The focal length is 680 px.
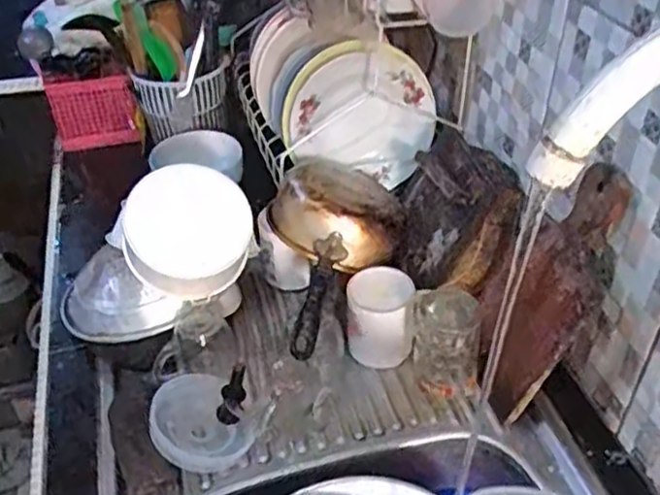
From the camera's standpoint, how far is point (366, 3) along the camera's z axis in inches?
35.93

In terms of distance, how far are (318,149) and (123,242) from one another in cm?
30.3

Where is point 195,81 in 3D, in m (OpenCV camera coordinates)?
(-0.229, -0.284, 1.168)

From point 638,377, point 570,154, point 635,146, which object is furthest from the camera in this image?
point 638,377

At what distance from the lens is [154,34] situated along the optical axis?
45.09 inches

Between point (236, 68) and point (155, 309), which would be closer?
point (155, 309)

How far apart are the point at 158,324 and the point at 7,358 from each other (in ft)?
4.045

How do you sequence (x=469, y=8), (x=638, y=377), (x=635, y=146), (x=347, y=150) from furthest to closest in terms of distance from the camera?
(x=347, y=150) > (x=469, y=8) > (x=638, y=377) > (x=635, y=146)

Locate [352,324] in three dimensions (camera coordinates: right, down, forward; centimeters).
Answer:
(2.8, 9.5, 84.4)

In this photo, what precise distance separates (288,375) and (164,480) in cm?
17.1

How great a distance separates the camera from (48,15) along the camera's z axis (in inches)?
55.85

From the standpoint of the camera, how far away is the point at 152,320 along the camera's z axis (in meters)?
0.839

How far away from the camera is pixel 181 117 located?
46.79 inches

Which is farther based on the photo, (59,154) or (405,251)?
(59,154)

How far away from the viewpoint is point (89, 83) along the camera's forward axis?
4.060ft

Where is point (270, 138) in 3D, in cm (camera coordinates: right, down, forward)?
(-9.4, -17.2, 107.7)

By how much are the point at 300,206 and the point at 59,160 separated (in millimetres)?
682

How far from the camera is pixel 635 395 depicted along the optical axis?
0.703 metres

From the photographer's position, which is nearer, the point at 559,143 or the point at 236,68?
the point at 559,143

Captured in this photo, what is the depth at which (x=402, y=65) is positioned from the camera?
0.957 meters

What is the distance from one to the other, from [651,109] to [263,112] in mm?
676

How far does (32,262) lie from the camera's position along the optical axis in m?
1.705

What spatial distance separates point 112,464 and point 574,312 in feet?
1.683
